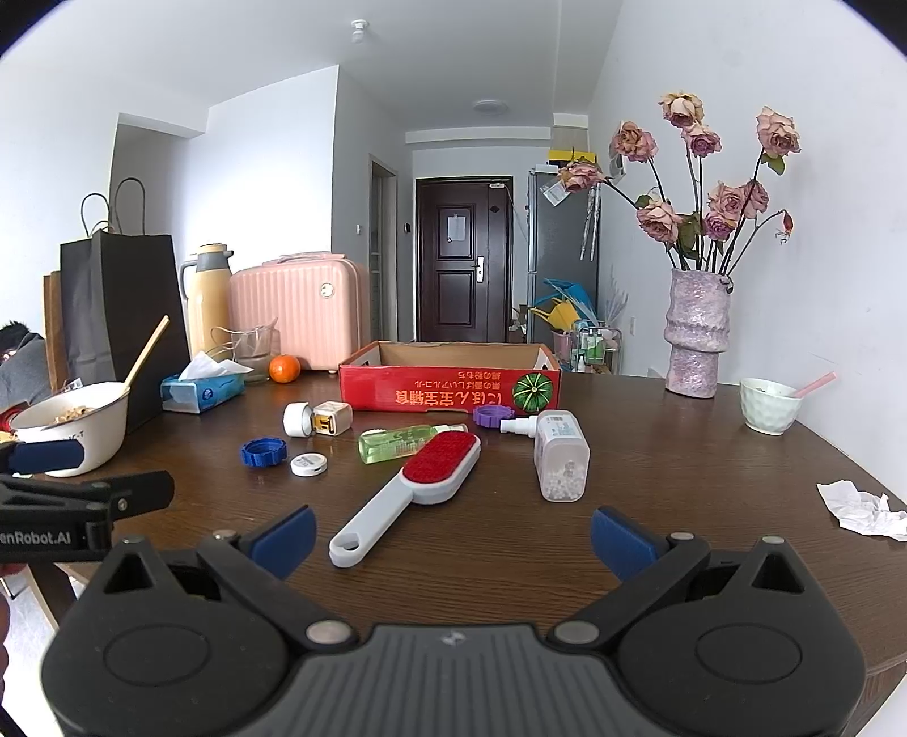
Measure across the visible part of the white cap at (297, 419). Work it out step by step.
True span ~ 4.4 cm
Opposite edges: (297, 402), (297, 437)
Apparent span = 437 - 402 = 35 px
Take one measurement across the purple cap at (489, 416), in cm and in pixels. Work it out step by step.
True span ~ 5.3 cm
Opposite edges: (472, 414), (511, 419)
Apparent span = sqrt((511 - 472)**2 + (419 - 414)**2) = 39 px
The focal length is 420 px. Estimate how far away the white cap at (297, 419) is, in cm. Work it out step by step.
Depth = focal length * true span / apparent span = 420 * 4.4 / 35 = 52.8 cm
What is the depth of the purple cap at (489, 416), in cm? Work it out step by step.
Depth = focal length * true span / apparent span = 420 * 5.3 / 39 = 57.1 cm
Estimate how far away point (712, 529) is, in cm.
32.0
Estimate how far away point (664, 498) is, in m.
0.38
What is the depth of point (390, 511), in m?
0.34
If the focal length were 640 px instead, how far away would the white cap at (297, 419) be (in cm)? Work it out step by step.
Depth = focal length * true span / apparent span = 640 * 4.4 / 35 = 80.5 cm
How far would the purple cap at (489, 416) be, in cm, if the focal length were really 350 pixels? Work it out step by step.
Depth = focal length * true span / apparent span = 350 * 5.3 / 39 = 47.6 cm
